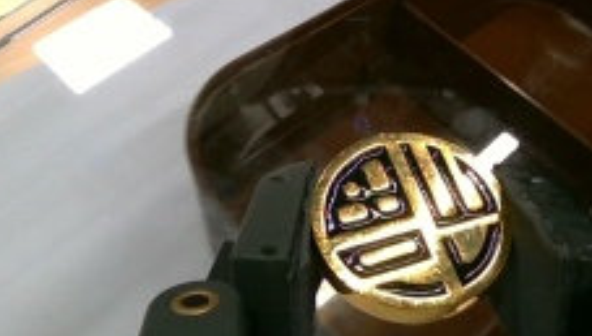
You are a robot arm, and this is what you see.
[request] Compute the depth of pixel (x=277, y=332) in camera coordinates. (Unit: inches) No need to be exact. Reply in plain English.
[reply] Pixel (x=277, y=332) appears at a camera distance of 3 in.
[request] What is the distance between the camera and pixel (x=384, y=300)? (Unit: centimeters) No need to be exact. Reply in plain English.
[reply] Pixel (x=384, y=300) appears at a camera distance of 8 cm.
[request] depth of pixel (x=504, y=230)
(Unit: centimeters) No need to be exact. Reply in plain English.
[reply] Pixel (x=504, y=230) sits 9 cm from the camera.
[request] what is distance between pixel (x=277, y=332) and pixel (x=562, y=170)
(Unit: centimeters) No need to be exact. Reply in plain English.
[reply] The vector from pixel (x=277, y=332) to pixel (x=562, y=170) has a length of 20 cm.
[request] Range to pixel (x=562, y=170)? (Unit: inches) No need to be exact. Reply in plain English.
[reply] Along the camera's viewing axis, pixel (x=562, y=170) is 9 in out.
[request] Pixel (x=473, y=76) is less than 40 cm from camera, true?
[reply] Yes
